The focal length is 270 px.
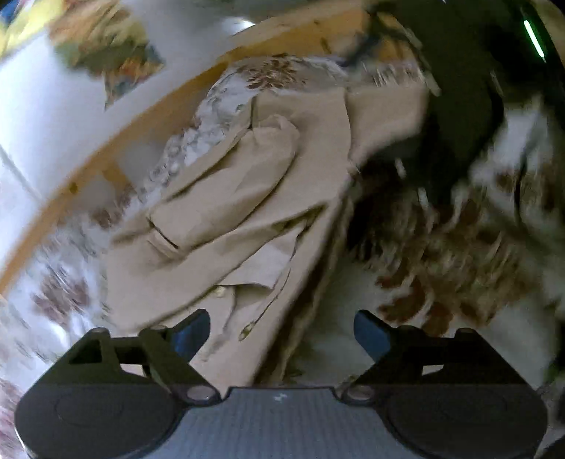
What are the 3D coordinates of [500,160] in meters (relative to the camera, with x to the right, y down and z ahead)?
(0.239, -0.080, 0.221)

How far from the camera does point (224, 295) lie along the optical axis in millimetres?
297

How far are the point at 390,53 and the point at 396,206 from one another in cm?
44.2

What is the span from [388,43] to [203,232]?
54.0 cm

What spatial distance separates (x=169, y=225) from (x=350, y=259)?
11.01 inches

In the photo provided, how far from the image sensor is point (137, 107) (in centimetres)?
67.1

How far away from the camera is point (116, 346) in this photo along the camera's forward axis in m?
0.076

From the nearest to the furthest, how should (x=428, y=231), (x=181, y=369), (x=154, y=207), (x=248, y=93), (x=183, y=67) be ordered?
(x=181, y=369)
(x=428, y=231)
(x=154, y=207)
(x=248, y=93)
(x=183, y=67)

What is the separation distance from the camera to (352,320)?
0.207m

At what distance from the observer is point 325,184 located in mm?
360

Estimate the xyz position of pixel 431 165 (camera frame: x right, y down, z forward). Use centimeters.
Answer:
(8.7, -3.9, 14.0)

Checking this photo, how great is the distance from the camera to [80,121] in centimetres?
56.8

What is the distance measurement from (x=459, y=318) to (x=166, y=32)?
993 mm

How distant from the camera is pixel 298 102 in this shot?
49.7cm

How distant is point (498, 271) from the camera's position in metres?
0.170

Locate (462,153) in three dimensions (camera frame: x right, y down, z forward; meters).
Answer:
(0.096, -0.042, 0.118)

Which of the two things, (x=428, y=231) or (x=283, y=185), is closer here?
(x=428, y=231)

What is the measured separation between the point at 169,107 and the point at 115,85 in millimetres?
193

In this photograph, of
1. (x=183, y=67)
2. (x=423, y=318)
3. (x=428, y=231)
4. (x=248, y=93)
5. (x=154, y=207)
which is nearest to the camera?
(x=423, y=318)

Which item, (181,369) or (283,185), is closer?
(181,369)

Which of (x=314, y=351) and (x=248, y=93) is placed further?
(x=248, y=93)

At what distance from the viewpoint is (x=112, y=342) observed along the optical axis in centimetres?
7.7

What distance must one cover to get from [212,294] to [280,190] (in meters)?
0.180
